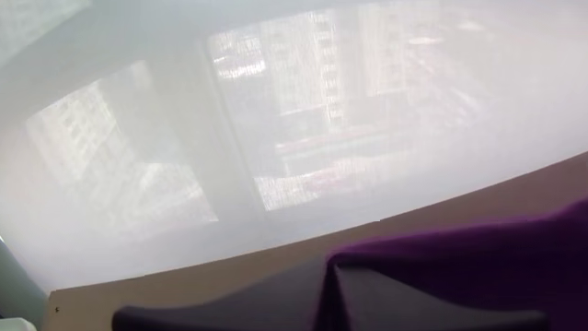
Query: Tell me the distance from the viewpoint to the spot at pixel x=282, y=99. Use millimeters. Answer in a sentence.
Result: Seen from the camera, the spot at pixel x=282, y=99 lies at a depth of 411 mm.
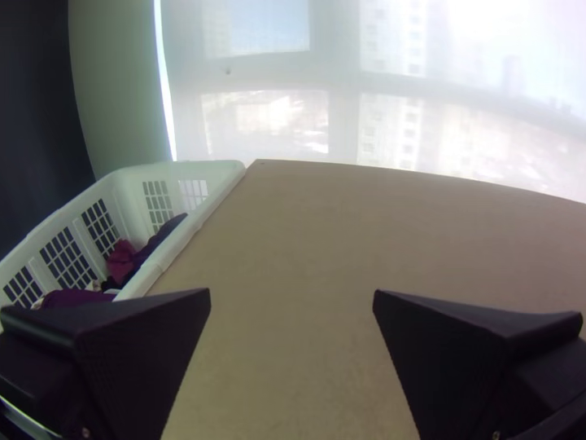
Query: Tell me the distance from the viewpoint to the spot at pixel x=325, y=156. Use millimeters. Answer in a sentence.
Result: Seen from the camera, the spot at pixel x=325, y=156 lies at a depth of 771 mm.
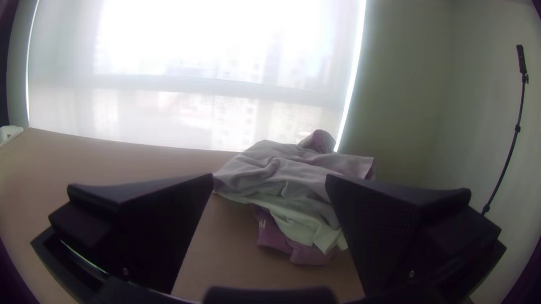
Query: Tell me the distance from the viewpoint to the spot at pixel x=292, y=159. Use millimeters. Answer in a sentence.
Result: Seen from the camera, the spot at pixel x=292, y=159 lies at a depth of 356 mm.
